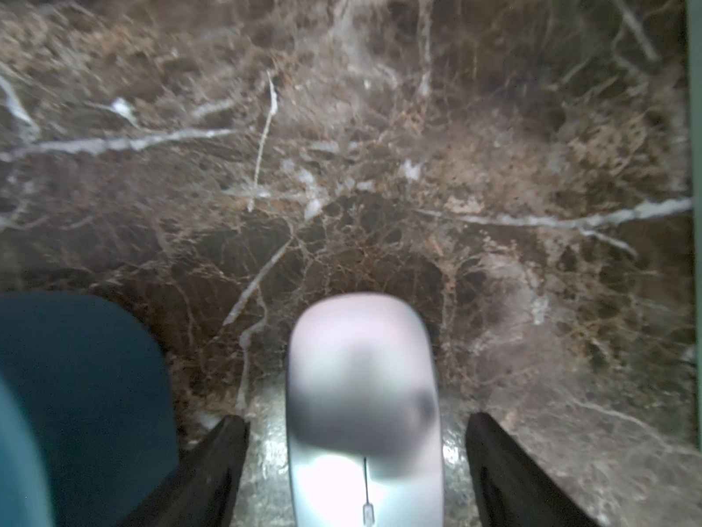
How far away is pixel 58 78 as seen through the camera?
126 mm

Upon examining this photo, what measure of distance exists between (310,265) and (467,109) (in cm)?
9.0

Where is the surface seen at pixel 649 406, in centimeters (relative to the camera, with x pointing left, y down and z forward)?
(-12.8, 5.7, 12.6)

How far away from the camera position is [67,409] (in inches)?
2.87

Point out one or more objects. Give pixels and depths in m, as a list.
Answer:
- silver mouse [364,411]: 0.104 m
- dark teal storage box [48,388]: 0.071 m

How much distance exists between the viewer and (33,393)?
2.65 inches

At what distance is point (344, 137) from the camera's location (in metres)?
0.124

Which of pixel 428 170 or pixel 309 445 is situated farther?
pixel 428 170

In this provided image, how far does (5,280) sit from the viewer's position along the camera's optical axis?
129 millimetres

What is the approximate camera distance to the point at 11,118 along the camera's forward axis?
0.127 m

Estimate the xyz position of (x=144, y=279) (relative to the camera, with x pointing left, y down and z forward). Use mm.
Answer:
(90, 7, 128)

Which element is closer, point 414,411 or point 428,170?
point 414,411

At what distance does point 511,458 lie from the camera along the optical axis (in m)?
0.073

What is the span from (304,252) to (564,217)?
111mm

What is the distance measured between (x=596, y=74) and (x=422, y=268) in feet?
0.338

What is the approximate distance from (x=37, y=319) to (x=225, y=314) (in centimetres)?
5.6

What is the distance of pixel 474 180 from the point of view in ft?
0.407
